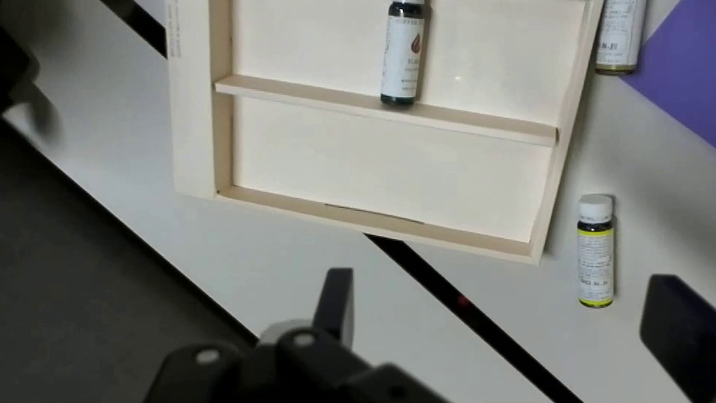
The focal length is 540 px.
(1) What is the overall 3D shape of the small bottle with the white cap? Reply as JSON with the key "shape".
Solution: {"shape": "cylinder"}
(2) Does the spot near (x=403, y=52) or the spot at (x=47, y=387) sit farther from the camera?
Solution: spot at (x=47, y=387)
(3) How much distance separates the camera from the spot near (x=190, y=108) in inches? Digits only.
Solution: 16.4
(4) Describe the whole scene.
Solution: A pale wooden box with compartments sits on a light tabletop, with a small dark bottle inside it and other small bottles lying to its right. A black stripe runs diagonally across the table, and a purple area shows at the right edge. Dark gripper parts are visible along the bottom of the view.
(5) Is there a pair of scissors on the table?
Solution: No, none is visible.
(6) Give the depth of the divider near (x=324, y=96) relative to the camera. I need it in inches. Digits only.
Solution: 15.4
